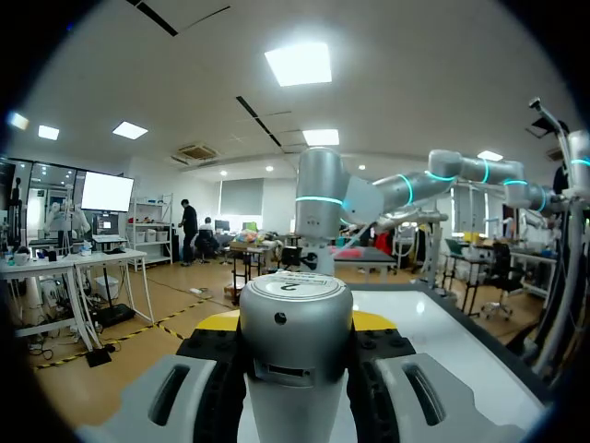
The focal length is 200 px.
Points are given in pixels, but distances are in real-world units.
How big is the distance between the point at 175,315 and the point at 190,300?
1.556ft

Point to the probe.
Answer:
(297,299)

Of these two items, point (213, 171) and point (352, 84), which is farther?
point (213, 171)

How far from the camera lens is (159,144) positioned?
2.891 meters

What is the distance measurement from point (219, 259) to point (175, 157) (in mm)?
2959

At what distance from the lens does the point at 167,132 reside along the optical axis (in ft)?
8.294

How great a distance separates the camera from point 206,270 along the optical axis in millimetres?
3791

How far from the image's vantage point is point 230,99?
6.553ft

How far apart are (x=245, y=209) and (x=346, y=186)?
513.2 centimetres

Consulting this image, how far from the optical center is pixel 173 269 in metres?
3.559

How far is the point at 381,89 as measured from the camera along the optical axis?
5.693 ft

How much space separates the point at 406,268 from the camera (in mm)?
4264

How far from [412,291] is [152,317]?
7.069 feet

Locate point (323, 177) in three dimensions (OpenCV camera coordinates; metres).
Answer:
(0.046, -0.099, 0.370)

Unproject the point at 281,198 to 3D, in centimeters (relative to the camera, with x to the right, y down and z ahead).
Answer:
(-47.4, -78.5, 513.2)

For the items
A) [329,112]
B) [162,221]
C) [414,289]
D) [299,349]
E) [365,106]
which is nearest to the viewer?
[299,349]

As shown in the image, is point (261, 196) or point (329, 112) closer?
point (329, 112)

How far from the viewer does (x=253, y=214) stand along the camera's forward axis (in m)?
5.241
